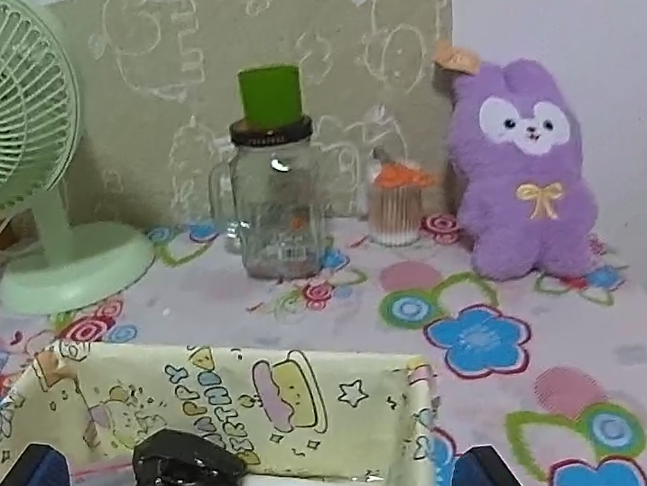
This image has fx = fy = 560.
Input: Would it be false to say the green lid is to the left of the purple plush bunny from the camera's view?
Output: No
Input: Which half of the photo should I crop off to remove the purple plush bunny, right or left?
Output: Right
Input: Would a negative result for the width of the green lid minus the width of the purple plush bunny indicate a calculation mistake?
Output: No
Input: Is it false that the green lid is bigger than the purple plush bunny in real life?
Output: Yes
